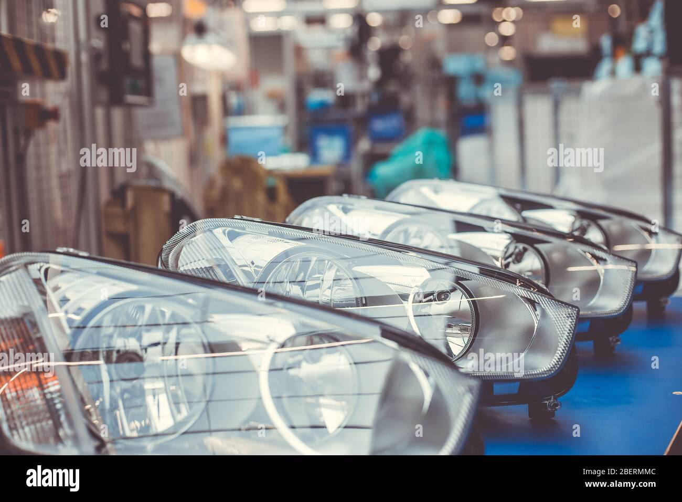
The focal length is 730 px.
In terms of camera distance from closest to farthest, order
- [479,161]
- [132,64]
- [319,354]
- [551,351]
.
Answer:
[319,354], [551,351], [132,64], [479,161]

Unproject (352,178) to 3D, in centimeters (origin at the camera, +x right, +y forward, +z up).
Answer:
(14, 920, 91)

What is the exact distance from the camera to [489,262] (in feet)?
5.35

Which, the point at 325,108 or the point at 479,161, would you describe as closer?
the point at 479,161

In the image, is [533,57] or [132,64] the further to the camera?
[533,57]

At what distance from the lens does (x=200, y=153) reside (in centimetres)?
721

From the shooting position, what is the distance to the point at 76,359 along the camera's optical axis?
1.02 metres

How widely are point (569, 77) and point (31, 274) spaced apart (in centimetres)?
1005

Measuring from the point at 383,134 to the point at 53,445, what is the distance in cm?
876

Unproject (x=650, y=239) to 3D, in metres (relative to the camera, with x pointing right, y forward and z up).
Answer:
(0.83, 1.96, 0.03)

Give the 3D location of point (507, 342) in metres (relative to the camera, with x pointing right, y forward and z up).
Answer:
(0.29, 1.28, -0.16)

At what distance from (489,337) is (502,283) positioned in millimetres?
99

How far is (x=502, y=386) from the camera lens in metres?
1.22

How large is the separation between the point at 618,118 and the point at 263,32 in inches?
275

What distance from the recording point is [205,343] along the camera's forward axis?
1.01 meters

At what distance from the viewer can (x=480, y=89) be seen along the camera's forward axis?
9812mm

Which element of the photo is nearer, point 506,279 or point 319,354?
point 319,354

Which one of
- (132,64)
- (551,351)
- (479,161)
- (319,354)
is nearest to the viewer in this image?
(319,354)

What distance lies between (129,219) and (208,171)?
15.4 ft

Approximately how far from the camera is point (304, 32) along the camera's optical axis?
559 inches

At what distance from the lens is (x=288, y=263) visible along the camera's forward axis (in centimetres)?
134

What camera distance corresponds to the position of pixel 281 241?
135 centimetres

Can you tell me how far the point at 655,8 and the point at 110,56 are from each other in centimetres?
307
